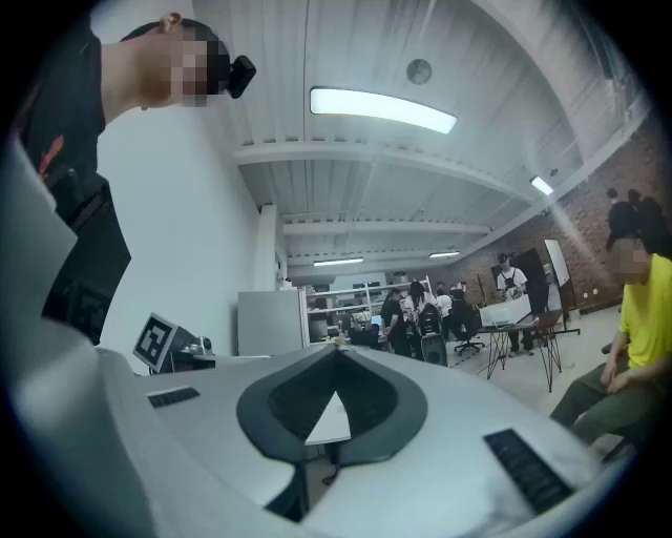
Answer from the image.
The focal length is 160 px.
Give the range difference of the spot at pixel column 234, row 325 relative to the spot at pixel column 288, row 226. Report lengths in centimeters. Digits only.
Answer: -160
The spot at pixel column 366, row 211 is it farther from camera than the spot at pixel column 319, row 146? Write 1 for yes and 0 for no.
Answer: 1
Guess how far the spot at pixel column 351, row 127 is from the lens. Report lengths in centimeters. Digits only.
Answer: 132
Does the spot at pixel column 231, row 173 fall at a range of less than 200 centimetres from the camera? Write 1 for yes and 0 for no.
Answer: 1
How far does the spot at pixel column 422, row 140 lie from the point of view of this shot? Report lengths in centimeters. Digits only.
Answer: 143
